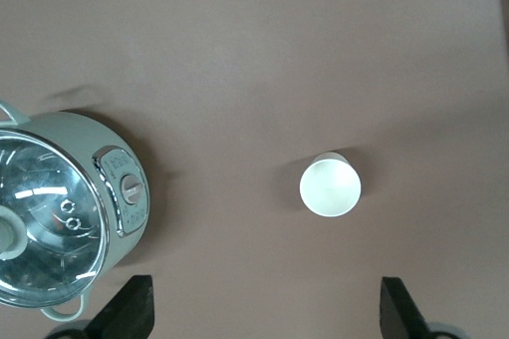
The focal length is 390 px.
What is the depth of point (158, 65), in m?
0.56
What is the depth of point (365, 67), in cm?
53.3
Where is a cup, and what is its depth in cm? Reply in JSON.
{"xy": [331, 182], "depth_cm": 48.8}
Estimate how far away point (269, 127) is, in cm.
56.4
